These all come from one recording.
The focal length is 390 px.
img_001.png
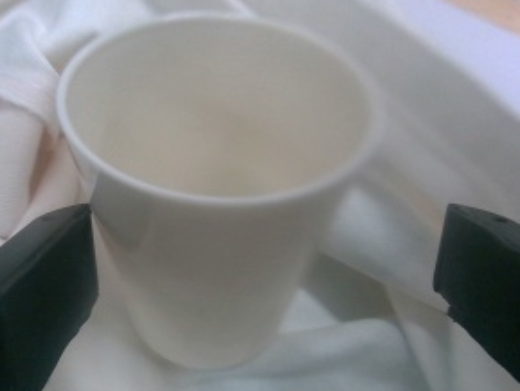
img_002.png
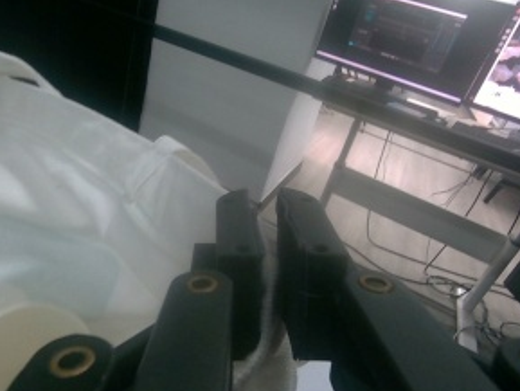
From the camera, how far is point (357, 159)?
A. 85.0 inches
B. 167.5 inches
A
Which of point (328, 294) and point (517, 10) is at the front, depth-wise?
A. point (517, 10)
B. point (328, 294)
B
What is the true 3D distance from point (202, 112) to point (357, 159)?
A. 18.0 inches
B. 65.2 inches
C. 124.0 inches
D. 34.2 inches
D
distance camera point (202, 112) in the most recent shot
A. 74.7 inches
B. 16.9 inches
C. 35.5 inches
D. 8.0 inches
A
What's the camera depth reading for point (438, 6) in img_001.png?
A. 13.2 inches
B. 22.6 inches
A
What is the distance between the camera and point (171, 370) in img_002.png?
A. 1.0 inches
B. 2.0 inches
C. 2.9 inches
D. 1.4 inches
B
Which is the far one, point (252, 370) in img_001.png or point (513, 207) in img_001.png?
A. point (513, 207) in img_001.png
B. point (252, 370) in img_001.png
B
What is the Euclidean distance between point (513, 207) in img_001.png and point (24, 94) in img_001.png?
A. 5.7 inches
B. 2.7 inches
A
